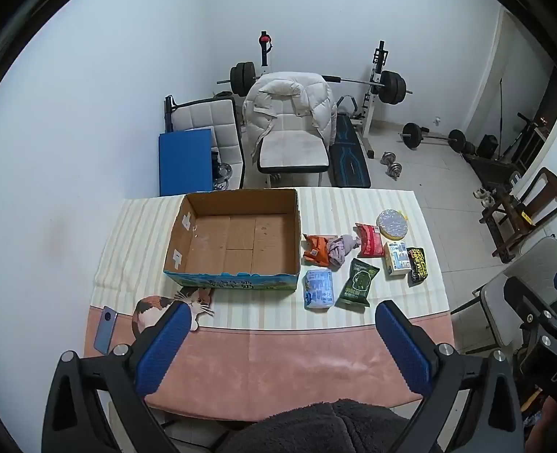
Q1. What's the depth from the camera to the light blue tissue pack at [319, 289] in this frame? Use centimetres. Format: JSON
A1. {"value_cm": 51.7}

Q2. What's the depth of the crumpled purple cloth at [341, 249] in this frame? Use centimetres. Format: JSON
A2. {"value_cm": 57.3}

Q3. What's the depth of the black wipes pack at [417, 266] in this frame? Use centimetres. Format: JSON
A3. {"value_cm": 54.2}

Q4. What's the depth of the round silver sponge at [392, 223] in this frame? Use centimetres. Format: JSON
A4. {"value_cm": 63.7}

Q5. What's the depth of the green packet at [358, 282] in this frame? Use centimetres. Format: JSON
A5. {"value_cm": 52.5}

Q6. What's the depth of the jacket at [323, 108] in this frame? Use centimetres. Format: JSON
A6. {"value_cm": 124.8}

